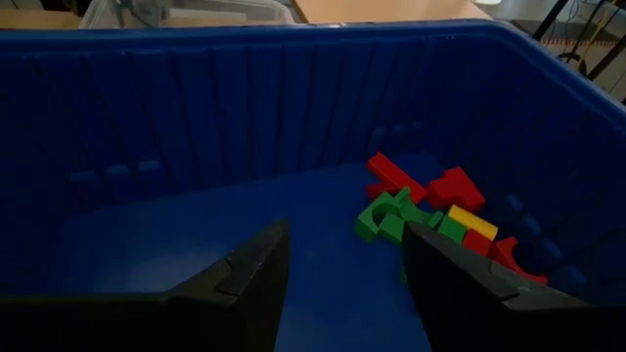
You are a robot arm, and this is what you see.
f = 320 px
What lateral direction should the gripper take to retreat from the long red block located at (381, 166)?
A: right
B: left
B
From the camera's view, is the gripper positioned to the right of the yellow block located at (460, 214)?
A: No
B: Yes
A
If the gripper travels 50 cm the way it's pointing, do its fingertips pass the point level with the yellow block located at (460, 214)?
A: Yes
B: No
A
